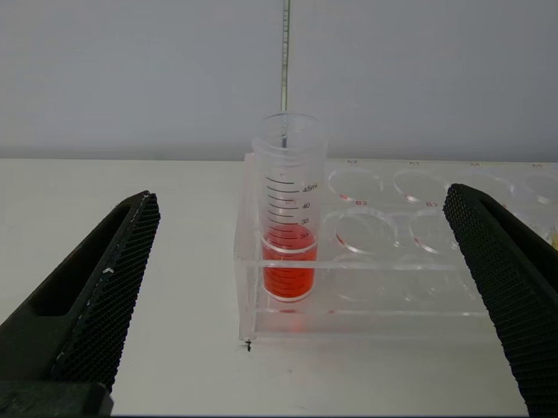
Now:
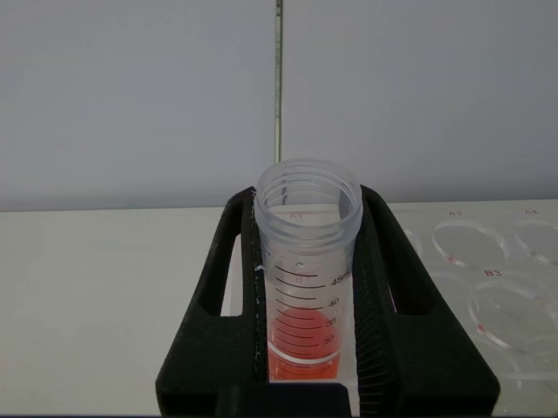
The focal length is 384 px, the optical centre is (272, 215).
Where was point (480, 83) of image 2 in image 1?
[457, 60]
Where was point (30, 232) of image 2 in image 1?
[76, 175]
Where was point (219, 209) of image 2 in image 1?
[237, 163]
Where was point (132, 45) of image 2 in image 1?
[165, 20]
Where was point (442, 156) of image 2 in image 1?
[425, 123]
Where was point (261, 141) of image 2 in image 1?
[269, 105]
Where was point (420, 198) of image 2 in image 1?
[405, 160]
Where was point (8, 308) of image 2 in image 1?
[65, 230]
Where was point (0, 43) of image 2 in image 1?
[58, 16]
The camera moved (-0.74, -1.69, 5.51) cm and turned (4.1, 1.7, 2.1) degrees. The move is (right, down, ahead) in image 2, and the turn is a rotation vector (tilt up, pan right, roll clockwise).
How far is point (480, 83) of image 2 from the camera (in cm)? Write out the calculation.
Match in image 1: (457, 60)
Lens distortion: small
Without the rotation = (457, 60) rotated by (-4.1, -1.7, -2.1) degrees = (434, 87)
Disparity in x = 434 − 480 = -46 px
Pixels from centre = 434 − 272 = 162 px
Depth = (focal length × move right − pixels from centre × move ahead) ÷ disparity = (384 × (-0.74) − 162 × 5.51) ÷ (-46) = (-284.16 − 892.62) ÷ (-46) = -1176.78 ÷ (-46) = 25.6 cm
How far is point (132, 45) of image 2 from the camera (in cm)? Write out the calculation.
Match in image 1: (165, 20)
Lens distortion: small
Without the rotation = (165, 20) rotated by (-4.1, -1.7, -2.1) degrees = (150, 56)
Disparity in x = 150 − 132 = 18 px
Pixels from centre = 150 − 272 = -122 px
Depth = (focal length × move right − pixels from centre × move ahead) ÷ disparity = (384 × (-0.74) − (-122) × 5.51) ÷ 18 = (-284.16 − (-672.22)) ÷ 18 = 388.06 ÷ 18 = 21.6 cm
